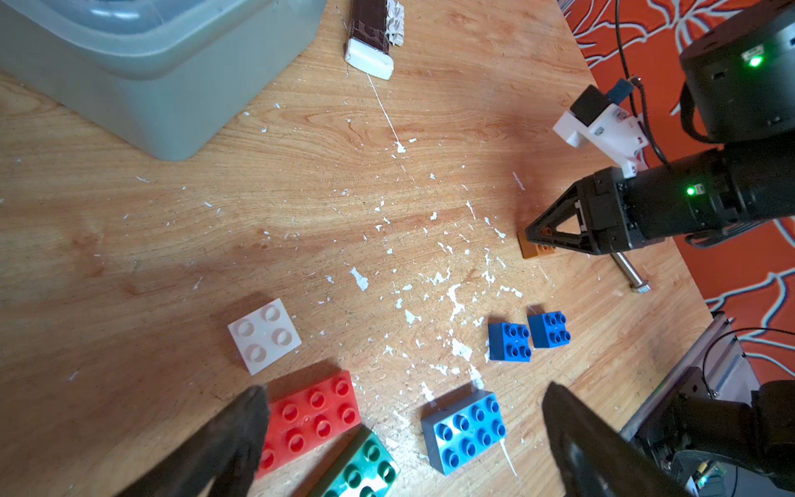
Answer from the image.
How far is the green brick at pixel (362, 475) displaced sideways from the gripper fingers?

Around 1.0 inches to the left.

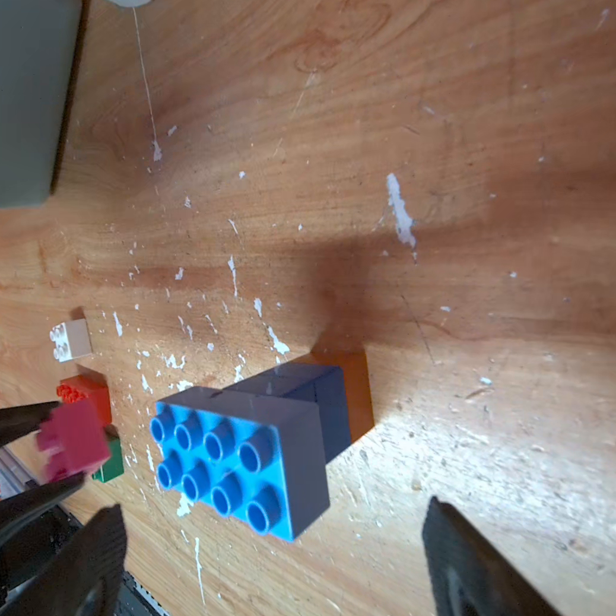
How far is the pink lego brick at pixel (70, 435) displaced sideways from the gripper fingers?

Around 3.9 inches to the left.

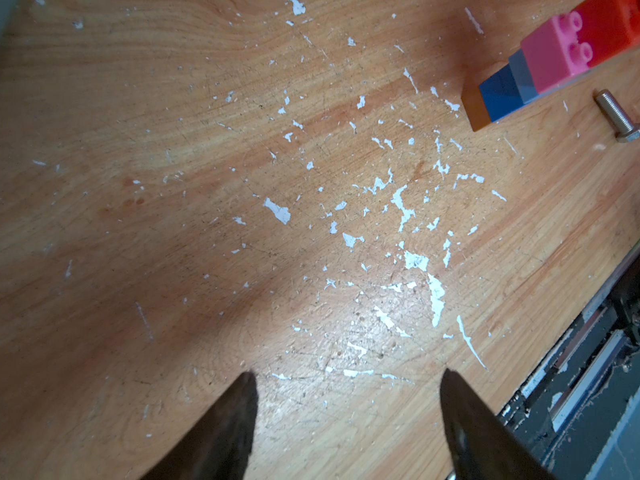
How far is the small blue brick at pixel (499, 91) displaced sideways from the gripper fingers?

Around 4.8 inches to the right.

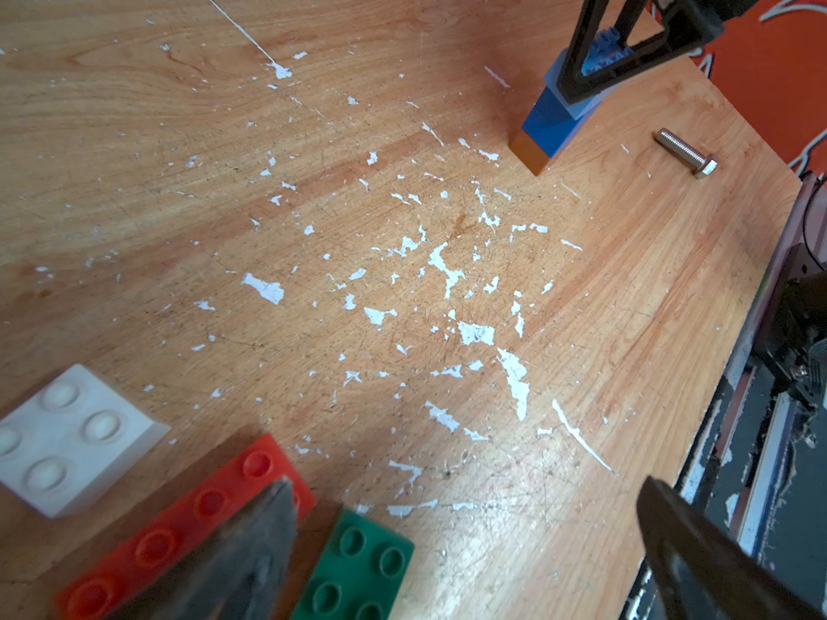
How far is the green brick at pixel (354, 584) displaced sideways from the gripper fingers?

Around 1.6 inches to the left.

